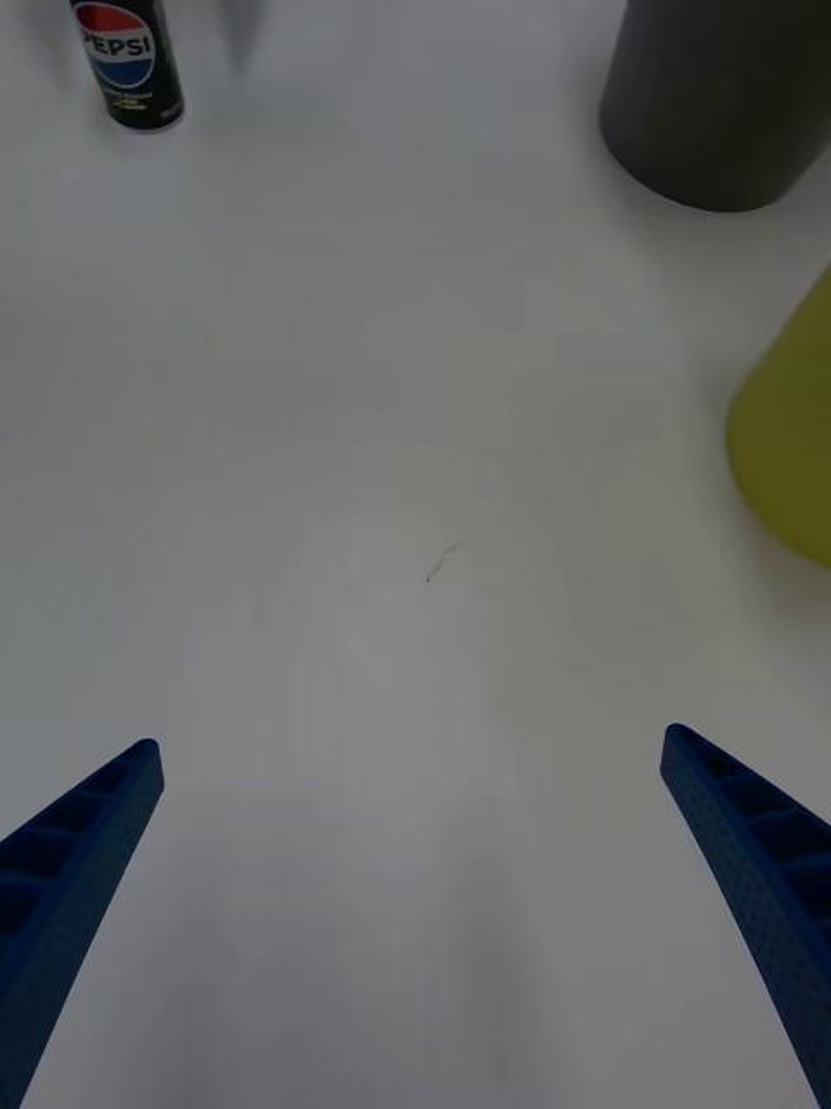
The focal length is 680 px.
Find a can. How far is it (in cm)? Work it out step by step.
Pixel: (130, 61)
Edges: (92, 71), (171, 52)
Apparent size = sqrt((171 - 92)^2 + (71 - 52)^2) = 81 px
Real size ≈ 4.9 cm
Distance = focal length * real size / apparent size = 680 * 4.9 / 81 = 41.1 cm
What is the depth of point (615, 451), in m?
0.40
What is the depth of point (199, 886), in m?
0.29
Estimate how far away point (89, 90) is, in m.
0.45
